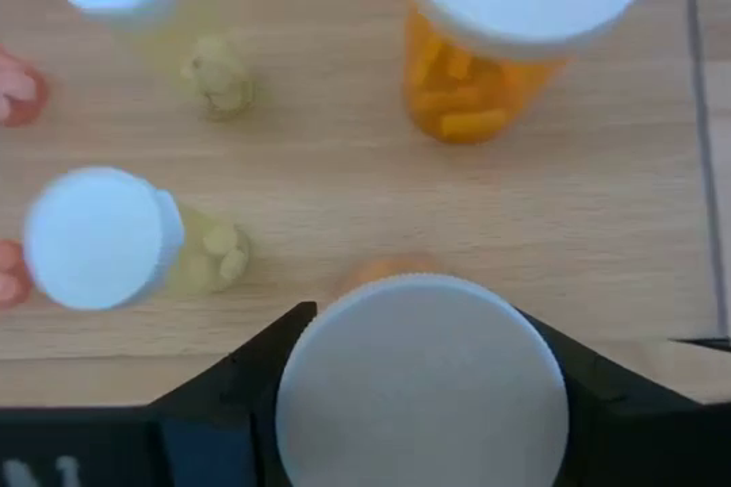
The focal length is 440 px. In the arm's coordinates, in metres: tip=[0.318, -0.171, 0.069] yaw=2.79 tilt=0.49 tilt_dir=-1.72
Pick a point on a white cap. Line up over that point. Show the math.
White cap: pixel (302, 365)
Going straight down, the gripper lands at: (398, 320)
Gap right in the picture ≈ -0.015 m
Gap up in the picture ≈ -0.006 m
Picture right, in the arm's axes = (cos(yaw), sin(yaw)) = (cos(2.79), sin(2.79)) = (-0.939, 0.344)
Picture up, in the arm's axes = (-sin(yaw), cos(yaw)) = (-0.344, -0.939)
Move = gap right × picture right + gap up × picture up = -0.015 × (-0.939, 0.344) + (-0.006) × (-0.344, -0.939) = (0.016, 0.000) m
Goal = tip + move = (0.318, -0.171) + (0.016, 0.000) = (0.334, -0.171) m
Length of the move = √(0.016² + 0.000²) = 0.016 m
Lined up before moving (within 0.02 m)? 0.016 < 0.02, so yes
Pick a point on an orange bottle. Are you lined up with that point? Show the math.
Orange bottle: pixel (420, 365)
Going straight down, the gripper lands at: (398, 320)
Gap right in the picture ≈ 0.004 m
Gap up in the picture ≈ -0.005 m
Picture right, in the arm's axes = (cos(yaw), sin(yaw)) = (cos(2.79), sin(2.79)) = (-0.939, 0.344)
Picture up, in the arm's axes = (-sin(yaw), cos(yaw)) = (-0.344, -0.939)
Move = gap right × picture right + gap up × picture up = 0.004 × (-0.939, 0.344) + (-0.005) × (-0.344, -0.939) = (-0.002, 0.006) m
Goal = tip + move = (0.318, -0.171) + (-0.002, 0.006) = (0.316, -0.165) m
Length of the move = √((-0.002)² + 0.006²) = 0.006 m
Lined up (within 0.02 m)? 0.006 < 0.02, so yes
